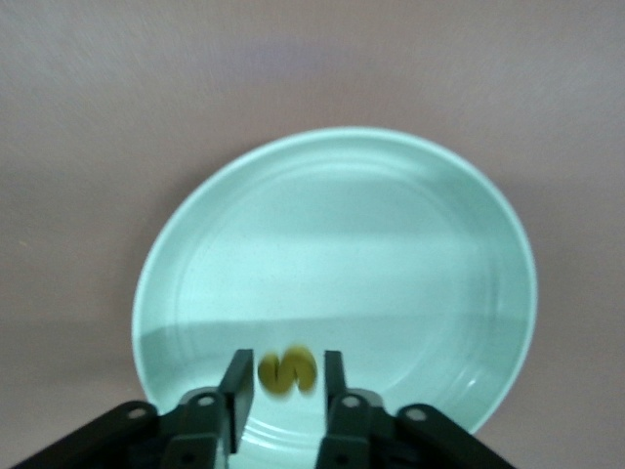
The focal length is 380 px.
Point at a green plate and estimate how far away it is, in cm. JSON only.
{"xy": [333, 243], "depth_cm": 19.3}
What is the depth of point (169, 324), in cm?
18.1
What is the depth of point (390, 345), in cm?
21.3
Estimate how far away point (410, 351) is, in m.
0.21
